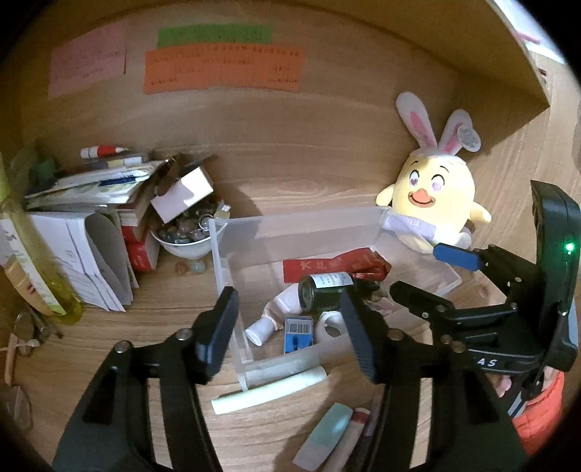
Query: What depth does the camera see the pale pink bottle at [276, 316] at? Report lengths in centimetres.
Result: 21.3
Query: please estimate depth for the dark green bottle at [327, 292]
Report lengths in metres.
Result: 0.213
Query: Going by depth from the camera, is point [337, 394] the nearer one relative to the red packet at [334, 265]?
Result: Yes
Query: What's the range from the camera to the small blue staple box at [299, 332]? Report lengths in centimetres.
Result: 20.1
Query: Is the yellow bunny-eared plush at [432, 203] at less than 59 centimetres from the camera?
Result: Yes
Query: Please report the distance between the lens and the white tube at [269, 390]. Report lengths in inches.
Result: 6.2
